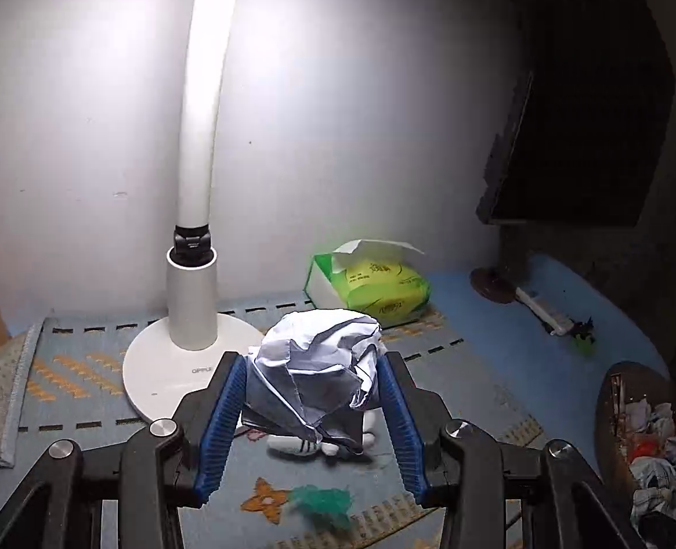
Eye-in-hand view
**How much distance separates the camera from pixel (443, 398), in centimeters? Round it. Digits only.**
37

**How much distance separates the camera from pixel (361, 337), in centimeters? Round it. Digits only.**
12

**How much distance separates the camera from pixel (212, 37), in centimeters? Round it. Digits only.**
19

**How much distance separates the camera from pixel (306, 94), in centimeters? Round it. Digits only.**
32

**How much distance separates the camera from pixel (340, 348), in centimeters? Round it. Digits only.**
12

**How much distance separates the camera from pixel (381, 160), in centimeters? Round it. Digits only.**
41

